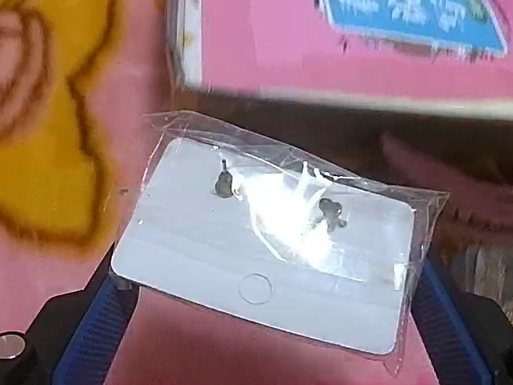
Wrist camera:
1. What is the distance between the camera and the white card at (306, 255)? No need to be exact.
Roughly 10 centimetres.
